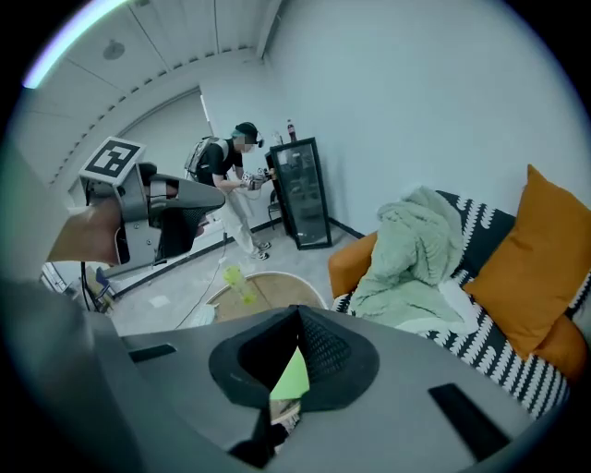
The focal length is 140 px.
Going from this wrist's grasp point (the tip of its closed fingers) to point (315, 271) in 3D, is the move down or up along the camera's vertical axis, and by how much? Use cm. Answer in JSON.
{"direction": "down", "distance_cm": 24.6}

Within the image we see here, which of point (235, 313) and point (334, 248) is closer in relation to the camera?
point (235, 313)

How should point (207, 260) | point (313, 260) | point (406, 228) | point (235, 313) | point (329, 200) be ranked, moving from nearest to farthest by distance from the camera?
point (406, 228) → point (235, 313) → point (313, 260) → point (329, 200) → point (207, 260)

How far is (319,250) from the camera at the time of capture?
1.463 metres

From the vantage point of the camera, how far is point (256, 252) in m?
1.594

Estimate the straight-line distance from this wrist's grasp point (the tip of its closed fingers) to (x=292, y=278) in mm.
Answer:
517

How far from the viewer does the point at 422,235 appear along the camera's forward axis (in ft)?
1.223

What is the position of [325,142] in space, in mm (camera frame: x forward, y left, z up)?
(1259, -286, 977)

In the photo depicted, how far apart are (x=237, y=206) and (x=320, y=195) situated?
88.1 centimetres

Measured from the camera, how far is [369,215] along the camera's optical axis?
114.3 cm

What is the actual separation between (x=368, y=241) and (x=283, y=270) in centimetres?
97.7

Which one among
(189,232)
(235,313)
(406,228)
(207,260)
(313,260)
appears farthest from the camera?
(207,260)

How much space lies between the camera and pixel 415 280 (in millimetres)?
423

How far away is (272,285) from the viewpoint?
606 mm

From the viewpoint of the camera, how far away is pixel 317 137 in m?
1.340

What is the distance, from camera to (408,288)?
409 millimetres

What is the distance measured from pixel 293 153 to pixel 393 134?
29.95 inches

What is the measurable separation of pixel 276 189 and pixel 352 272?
1338mm

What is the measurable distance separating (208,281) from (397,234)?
188.9 cm

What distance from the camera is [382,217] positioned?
0.522m

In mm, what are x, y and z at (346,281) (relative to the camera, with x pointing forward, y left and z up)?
(514, -191, -169)

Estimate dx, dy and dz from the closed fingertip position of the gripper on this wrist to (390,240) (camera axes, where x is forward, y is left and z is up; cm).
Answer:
(32.1, -32.3, 4.3)

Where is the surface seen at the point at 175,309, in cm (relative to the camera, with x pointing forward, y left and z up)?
(118.6, 138.6, -82.2)

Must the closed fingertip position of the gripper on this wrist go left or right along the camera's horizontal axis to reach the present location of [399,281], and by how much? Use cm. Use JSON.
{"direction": "right", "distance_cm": 39.0}

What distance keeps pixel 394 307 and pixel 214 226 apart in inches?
96.42

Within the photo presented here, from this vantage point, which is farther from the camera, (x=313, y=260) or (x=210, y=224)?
(x=210, y=224)

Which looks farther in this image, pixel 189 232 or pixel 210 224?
pixel 210 224
